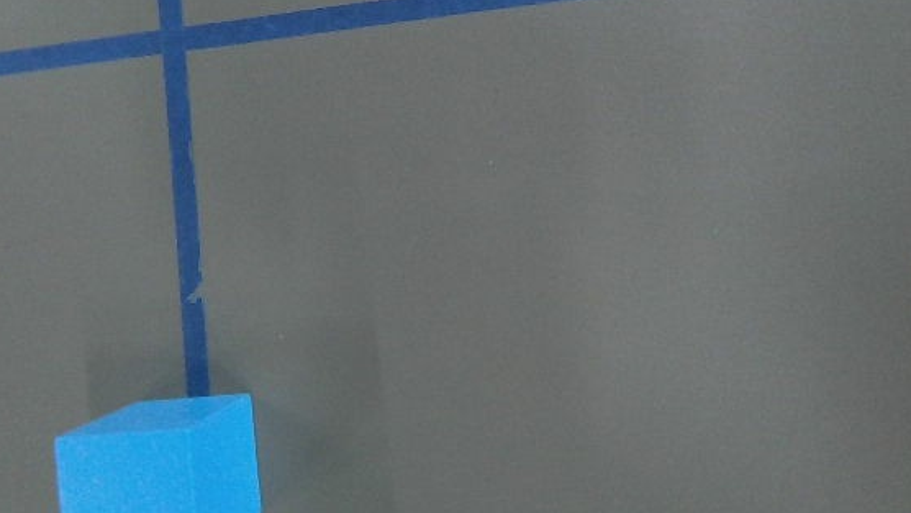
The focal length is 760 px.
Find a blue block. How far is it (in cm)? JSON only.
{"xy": [158, 477], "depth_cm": 25.0}
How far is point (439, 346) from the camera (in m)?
0.295
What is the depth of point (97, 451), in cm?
25.3
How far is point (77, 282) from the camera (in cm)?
31.3
